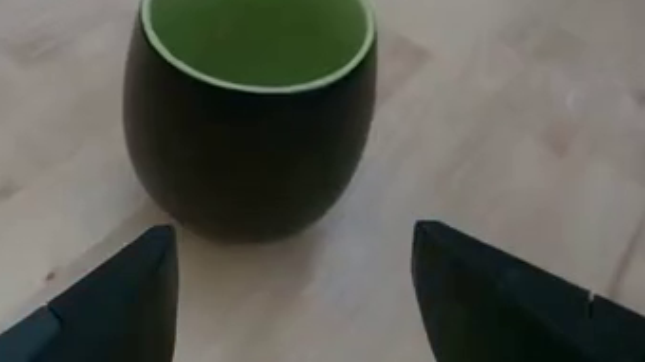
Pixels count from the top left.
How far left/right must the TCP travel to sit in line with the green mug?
0.3 cm left
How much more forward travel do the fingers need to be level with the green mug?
about 16.9 cm
